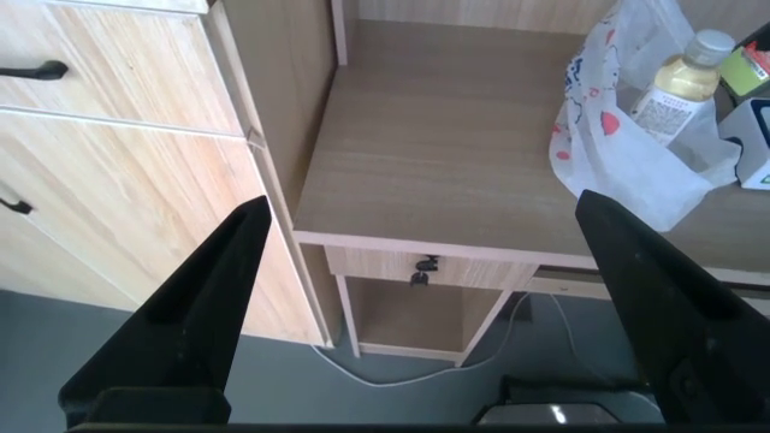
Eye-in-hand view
Input: Is the measured width of the white cap at x=710, y=48 above 2 centimeters? (Y/N)
Output: Y.
Input: In the wrist camera image, does the bag at x=610, y=160 need to be moved right or left to be at the box at x=744, y=125?
Output: Right.
Input: Ignoring horizontal offset, is the white cap at x=710, y=48 down or up from the box at x=744, y=125 in the frame?
Output: Up.
Input: Which way does the white cap at x=710, y=48 have to go in the picture to reach the bag at x=610, y=160? Up or down?
Output: Down.
Input: Measured from the bottle, is the bag at x=610, y=160 up or down in the camera frame?
Output: Down.
